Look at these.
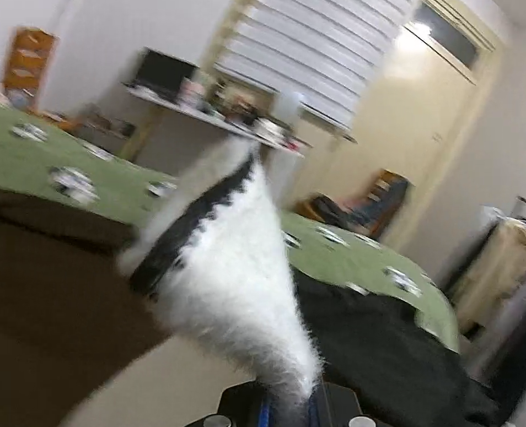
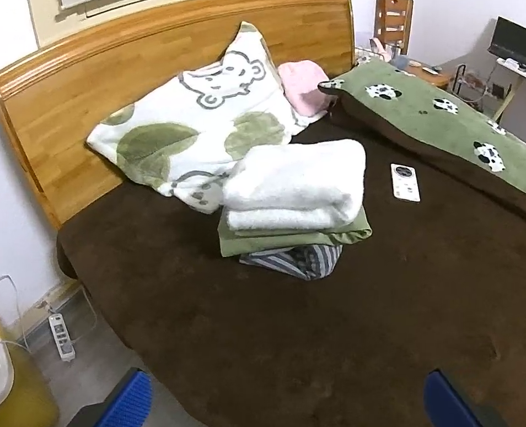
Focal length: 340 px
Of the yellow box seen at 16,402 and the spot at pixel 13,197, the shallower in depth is the yellow box seen at 16,402.
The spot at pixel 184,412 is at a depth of 3 feet.
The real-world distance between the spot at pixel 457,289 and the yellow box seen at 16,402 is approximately 4 feet.
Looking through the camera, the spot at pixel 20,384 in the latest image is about 2 feet away.
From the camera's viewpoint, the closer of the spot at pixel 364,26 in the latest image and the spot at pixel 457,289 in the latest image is the spot at pixel 457,289 in the latest image.
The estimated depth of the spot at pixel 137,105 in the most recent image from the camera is 3 feet.
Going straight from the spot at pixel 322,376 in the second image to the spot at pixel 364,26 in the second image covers 6 feet.
